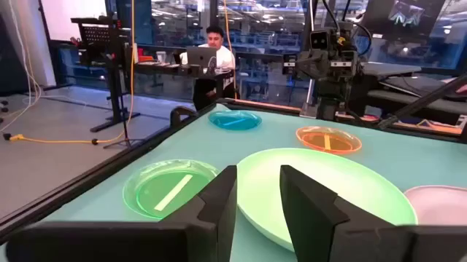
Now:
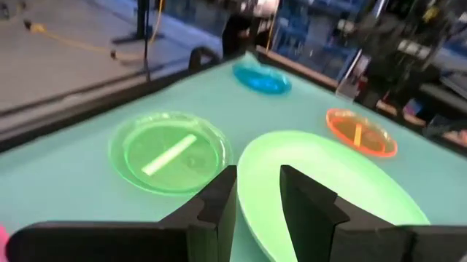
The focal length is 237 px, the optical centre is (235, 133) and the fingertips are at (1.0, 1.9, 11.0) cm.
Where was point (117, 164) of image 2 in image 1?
[132, 206]
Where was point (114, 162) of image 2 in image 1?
[129, 205]
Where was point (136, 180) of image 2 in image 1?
[151, 216]
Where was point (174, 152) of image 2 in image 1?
[177, 190]
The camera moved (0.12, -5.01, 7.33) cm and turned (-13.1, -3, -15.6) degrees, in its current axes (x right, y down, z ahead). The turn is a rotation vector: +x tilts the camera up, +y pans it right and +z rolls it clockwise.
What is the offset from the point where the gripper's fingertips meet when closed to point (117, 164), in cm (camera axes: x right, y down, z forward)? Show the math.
Same point in image 1: (132, 206)
Lens distortion: small
With the camera's turn undone = (132, 206) rotated by (13.1, 3, 15.6) degrees = (141, 123)
Disparity in y = 123 - 164 = -41 px
Pixels from centre = 123 - 133 = -10 px
Depth = (focal length × move down - pixels from centre × move ahead) / disparity = (237 × (-5.01) - (-10) × 7.33) / (-41) = (-1187.37 - (-73.3)) / (-41) = -1114.07 / (-41) = 27.2 cm
Right of the camera ≈ -13.7 cm
Down from the camera ≈ 3.5 cm
Offset = (right, down, depth) - fingertips = (-13.7, 3.5, 27.2) - (1.0, 1.9, 11.0) = (-14.7, 1.6, 16.2) cm
Would the fingertips close on that exact spot? no
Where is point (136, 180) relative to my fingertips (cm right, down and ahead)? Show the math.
Same point in image 1: (151, 216)
Lens distortion: small
With the camera's turn undone = (151, 216) rotated by (13.1, 3, 15.6) degrees = (157, 136)
Disparity in y = 136 - 180 = -44 px
Pixels from centre = 136 - 133 = 3 px
Depth = (focal length × move down - pixels from centre × move ahead) / disparity = (237 × (-5.01) - 3 × 7.33) / (-44) = (-1187.37 - 21.99) / (-44) = -1209.36 / (-44) = 27.5 cm
Right of the camera = (x - centre x) × depth / focal length = (136 - 235) × 27.5 / 237 = -11.5 cm
Down from the camera = (y - centre y) × depth / focal length = (180 - 133) × 27.5 / 237 = 5.5 cm
Offset = (right, down, depth) - fingertips = (-11.5, 5.5, 27.5) - (1.0, 1.9, 11.0) = (-12.5, 3.6, 16.5) cm
Would the fingertips close on that exact spot? no
